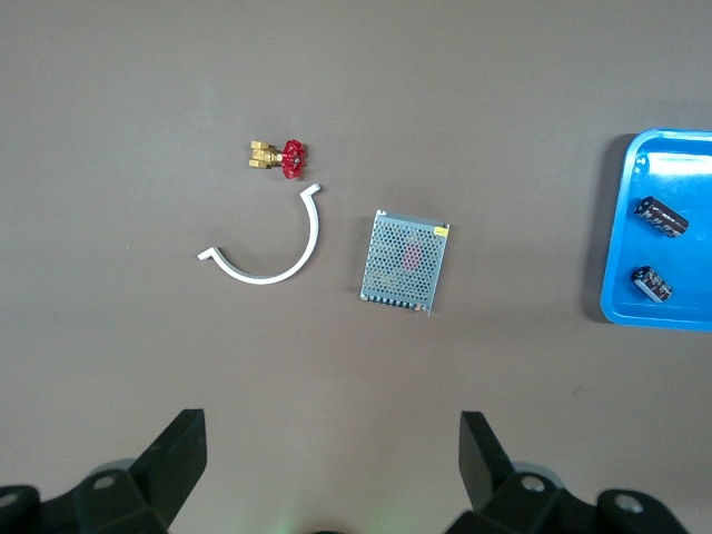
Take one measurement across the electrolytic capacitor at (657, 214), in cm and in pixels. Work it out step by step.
True span ≈ 6.7 cm
Opposite edges: (640, 202), (683, 232)
Span in pixels = √((683 - 640)² + (232 - 202)²) = 52 px
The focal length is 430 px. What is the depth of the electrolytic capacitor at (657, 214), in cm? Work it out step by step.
Distance from the camera = focal length · true span / span in pixels = 430 · 6.7 / 52 = 55.4 cm
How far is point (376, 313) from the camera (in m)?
0.636
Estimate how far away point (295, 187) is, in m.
0.610
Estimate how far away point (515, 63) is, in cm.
56.9
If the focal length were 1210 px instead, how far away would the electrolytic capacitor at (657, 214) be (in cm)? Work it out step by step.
Distance from the camera = focal length · true span / span in pixels = 1210 · 6.7 / 52 = 155.9 cm
